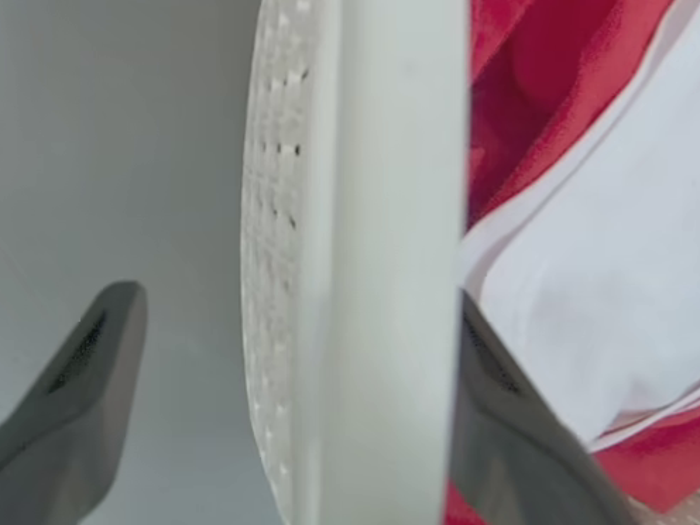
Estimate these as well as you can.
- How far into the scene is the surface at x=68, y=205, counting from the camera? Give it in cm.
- Maybe 19.3 centimetres.
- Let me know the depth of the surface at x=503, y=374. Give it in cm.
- Its depth is about 8.9 centimetres.
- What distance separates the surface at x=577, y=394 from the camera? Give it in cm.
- Maybe 15.9 centimetres.
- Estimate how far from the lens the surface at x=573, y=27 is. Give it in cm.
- Somewhere near 14.2 centimetres.
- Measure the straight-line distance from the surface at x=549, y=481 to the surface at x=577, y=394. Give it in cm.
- I get 8.9 centimetres.
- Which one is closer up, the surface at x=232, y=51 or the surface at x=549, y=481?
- The surface at x=549, y=481.
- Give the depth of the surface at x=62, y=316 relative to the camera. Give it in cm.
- That's 19.9 centimetres.
